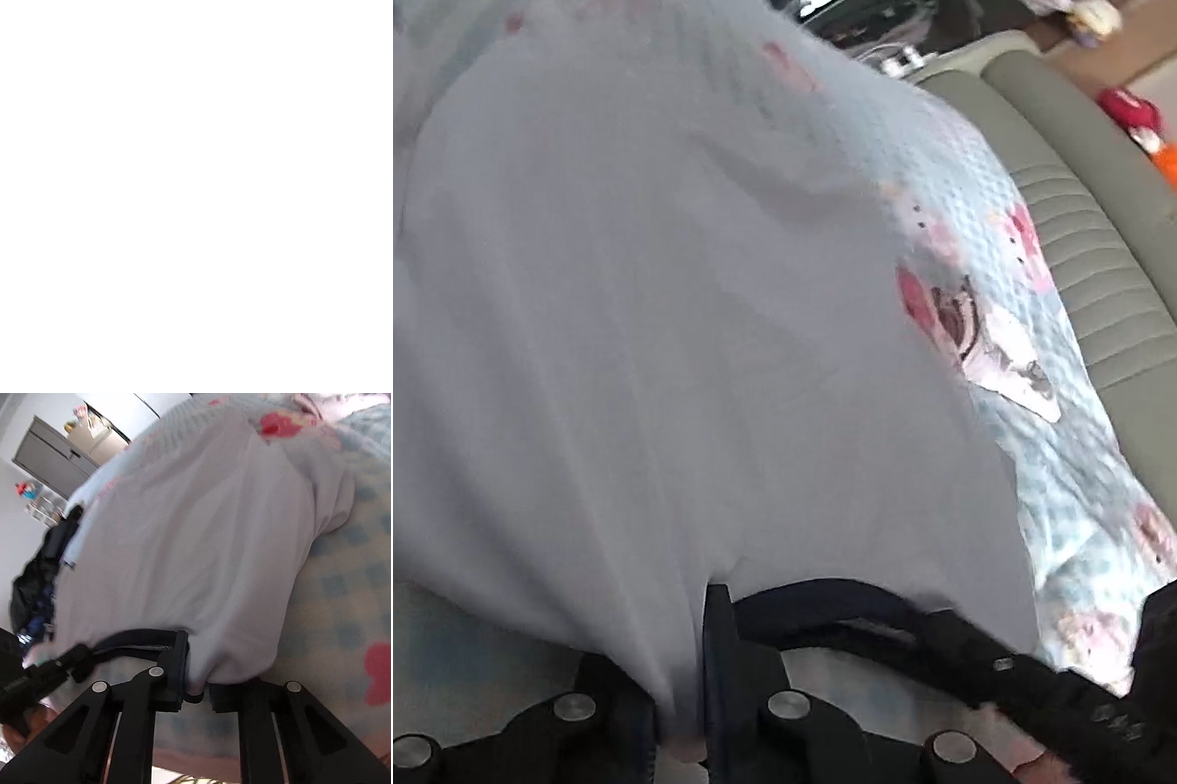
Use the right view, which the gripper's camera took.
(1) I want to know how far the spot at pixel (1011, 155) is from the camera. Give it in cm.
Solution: about 108.0 cm
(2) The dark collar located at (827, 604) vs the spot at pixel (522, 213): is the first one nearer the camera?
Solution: nope
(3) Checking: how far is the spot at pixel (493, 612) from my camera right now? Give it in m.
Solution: about 0.088 m
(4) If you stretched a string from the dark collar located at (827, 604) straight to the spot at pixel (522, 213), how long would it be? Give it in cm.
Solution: about 15.2 cm
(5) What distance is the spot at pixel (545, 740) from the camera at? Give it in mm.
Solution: about 59 mm
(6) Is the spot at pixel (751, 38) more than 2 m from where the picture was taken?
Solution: nope
